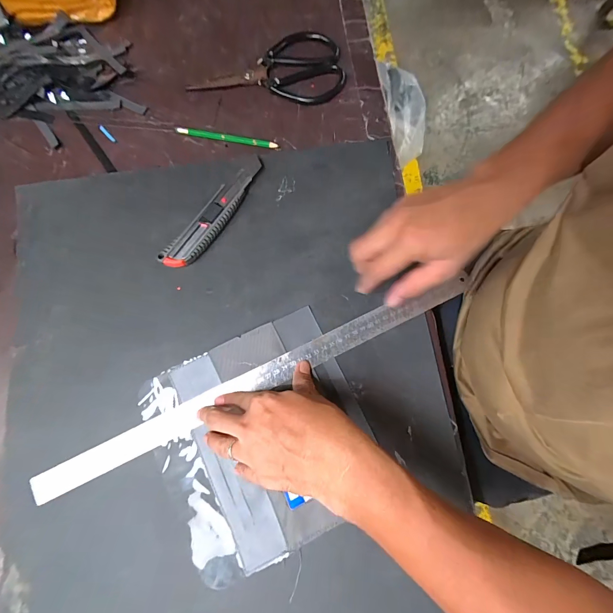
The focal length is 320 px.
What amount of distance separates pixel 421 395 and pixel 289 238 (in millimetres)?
239

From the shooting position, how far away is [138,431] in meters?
0.350

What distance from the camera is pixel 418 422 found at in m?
0.357

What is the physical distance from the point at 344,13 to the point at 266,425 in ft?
1.864

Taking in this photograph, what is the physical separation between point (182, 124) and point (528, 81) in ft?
5.617

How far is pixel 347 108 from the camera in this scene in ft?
1.432

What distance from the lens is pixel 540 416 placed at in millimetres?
288

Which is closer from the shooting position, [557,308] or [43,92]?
[557,308]

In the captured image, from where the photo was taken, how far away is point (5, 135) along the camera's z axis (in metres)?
0.434

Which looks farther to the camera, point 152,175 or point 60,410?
point 152,175

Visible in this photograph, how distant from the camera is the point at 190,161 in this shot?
16.58 inches

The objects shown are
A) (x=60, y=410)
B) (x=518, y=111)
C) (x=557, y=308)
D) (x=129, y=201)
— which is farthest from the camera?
(x=518, y=111)

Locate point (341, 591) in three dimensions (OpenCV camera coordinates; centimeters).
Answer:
(3.5, 28.2, 31.8)

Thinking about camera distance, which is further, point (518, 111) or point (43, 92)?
point (518, 111)

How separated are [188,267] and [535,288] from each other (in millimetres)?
370

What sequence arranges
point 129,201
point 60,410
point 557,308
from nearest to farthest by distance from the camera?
point 557,308 → point 60,410 → point 129,201

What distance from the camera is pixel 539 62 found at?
4.772 feet

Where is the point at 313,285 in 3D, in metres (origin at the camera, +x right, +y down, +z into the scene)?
(0.009, -0.024, 0.384)

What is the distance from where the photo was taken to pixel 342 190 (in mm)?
414

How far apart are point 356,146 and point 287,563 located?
1.589ft

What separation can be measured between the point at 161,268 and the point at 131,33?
0.372 m

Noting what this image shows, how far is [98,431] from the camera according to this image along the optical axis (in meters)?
0.351

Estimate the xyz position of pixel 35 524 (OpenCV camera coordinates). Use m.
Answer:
(-0.277, 0.223, 0.330)
